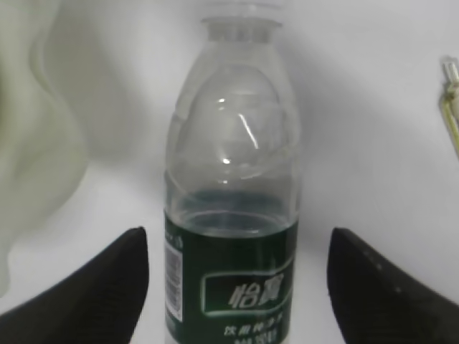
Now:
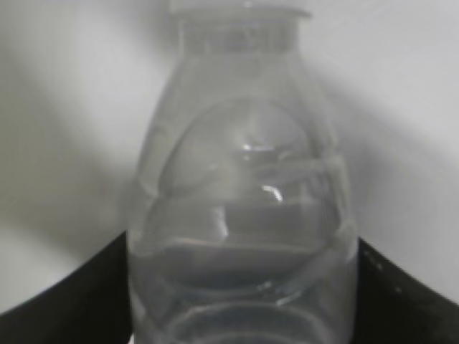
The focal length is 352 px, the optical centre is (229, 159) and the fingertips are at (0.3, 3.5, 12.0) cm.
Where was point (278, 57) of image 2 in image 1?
[261, 46]
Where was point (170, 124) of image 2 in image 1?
[196, 79]
